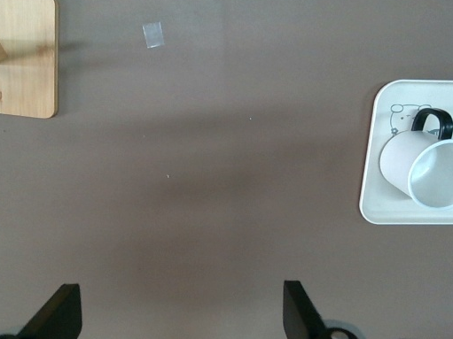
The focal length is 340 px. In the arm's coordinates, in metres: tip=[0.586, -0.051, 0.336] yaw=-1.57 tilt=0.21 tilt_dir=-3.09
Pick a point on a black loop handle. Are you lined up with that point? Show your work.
Black loop handle: pixel (446, 121)
Spot straight below the gripper: (195, 134)
Gap right in the image ≈ 0.312 m
Gap up in the image ≈ 0.024 m
Image right, in the arm's axes = (cos(yaw), sin(yaw)) = (cos(-1.57), sin(-1.57)) = (0.001, -1.000)
Image up, in the arm's axes = (-sin(yaw), cos(yaw)) = (1.000, 0.001)
Move = gap right × image right + gap up × image up = 0.312 × (0.001, -1.000) + 0.024 × (1.000, 0.001) = (0.024, -0.312) m
New position = tip + move = (0.586, -0.051) + (0.024, -0.312) = (0.610, -0.363) m
Length of the move = √(0.024² + (-0.312)²) = 0.313 m
Lined up (within 0.02 m)? 0.313 ≥ 0.02, so no
